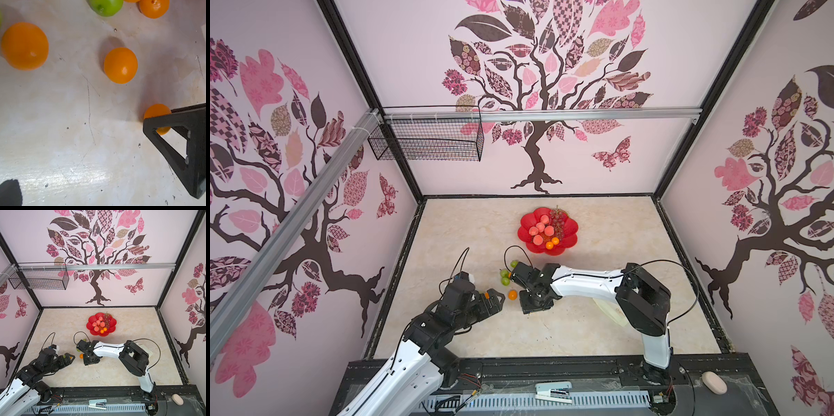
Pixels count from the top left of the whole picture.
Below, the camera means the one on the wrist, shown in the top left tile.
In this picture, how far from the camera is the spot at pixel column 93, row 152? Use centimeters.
It's about 22.3 cm away.
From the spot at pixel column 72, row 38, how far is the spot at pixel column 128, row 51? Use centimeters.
roughly 5.4 cm
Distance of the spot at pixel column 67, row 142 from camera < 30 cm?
Yes
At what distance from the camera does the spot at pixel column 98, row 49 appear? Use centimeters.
It's about 21.2 cm away.
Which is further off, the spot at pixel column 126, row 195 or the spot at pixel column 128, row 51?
That would be the spot at pixel column 126, row 195.
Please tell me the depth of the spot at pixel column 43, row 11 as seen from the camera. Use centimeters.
Estimated at 18.0 cm.
